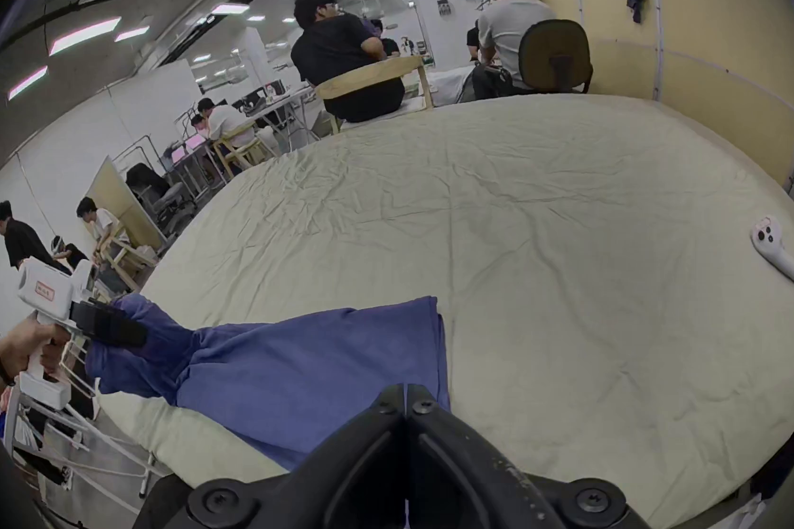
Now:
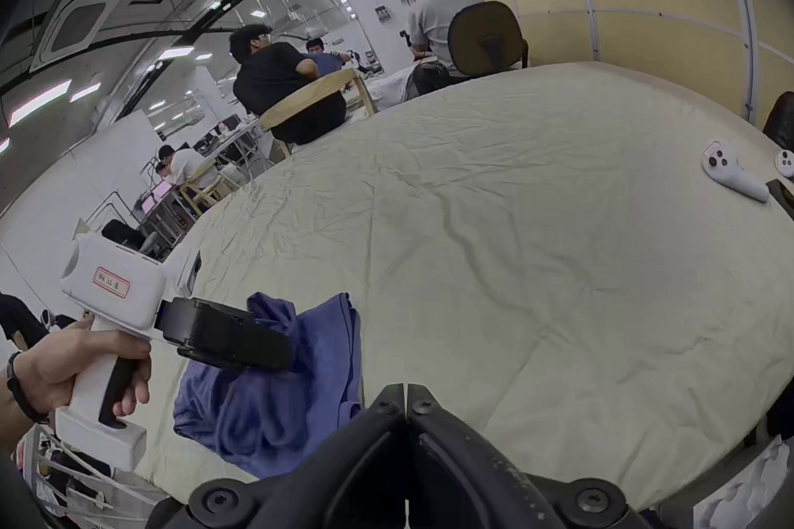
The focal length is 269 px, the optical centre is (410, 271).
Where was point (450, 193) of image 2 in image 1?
[534, 211]
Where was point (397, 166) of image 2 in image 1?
[473, 169]
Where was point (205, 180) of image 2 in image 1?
[241, 140]
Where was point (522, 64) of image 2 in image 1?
[584, 88]
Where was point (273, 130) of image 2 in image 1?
[326, 102]
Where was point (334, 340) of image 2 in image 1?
[417, 345]
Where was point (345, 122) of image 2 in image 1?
[401, 108]
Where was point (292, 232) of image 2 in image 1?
[353, 213]
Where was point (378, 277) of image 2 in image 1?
[463, 284]
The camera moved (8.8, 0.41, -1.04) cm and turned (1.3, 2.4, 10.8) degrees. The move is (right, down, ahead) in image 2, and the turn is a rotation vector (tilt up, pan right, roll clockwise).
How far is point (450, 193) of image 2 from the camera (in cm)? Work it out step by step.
In image 1: (534, 211)
Lens distortion: too large to triangulate
Depth ≈ 37.2 cm
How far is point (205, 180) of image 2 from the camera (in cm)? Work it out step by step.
In image 1: (241, 140)
Lens distortion: too large to triangulate
Depth ≈ 253.5 cm
